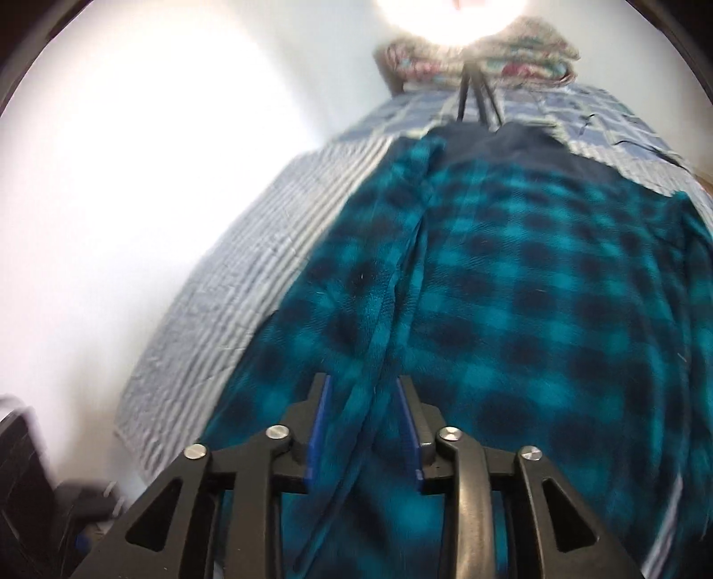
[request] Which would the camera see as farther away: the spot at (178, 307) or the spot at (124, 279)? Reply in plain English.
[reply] Comparing the spot at (178, 307) with the spot at (124, 279), the object at greater depth is the spot at (178, 307).
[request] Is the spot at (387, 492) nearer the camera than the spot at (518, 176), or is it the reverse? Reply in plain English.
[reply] Comparing the spot at (387, 492) with the spot at (518, 176), the nearer to the camera is the spot at (387, 492).
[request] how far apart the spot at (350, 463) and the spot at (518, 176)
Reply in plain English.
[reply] From the spot at (350, 463) to the spot at (518, 176) it is 34.7 cm.
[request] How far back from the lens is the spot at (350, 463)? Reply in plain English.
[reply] From the viewpoint of this photo, the spot at (350, 463) is 15.3 cm away.
